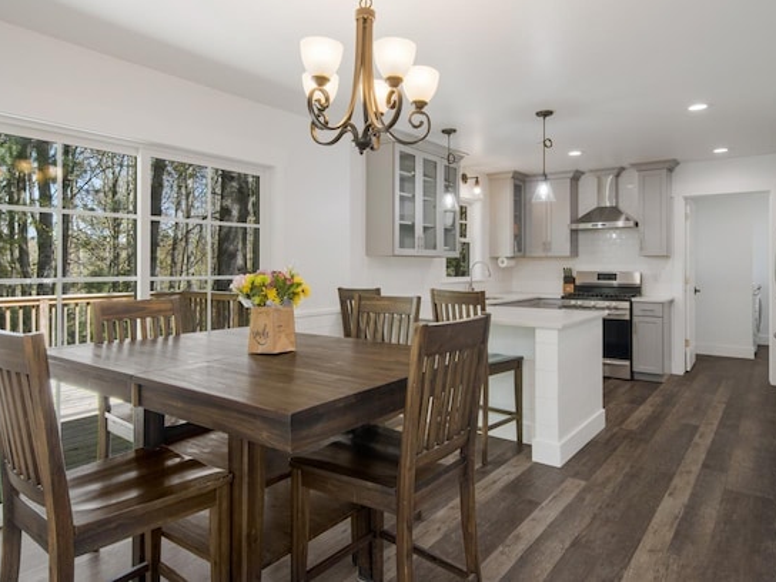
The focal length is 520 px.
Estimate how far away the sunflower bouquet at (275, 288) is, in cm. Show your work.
Edges: (231, 289), (309, 286)
Real size ~ 29.9 cm
Size in pixels = sqrt((309 - 231)**2 + (289 - 286)**2) = 78 px
Distance = focal length * real size / size in pixels = 520 * 29.9 / 78 = 199.3 cm
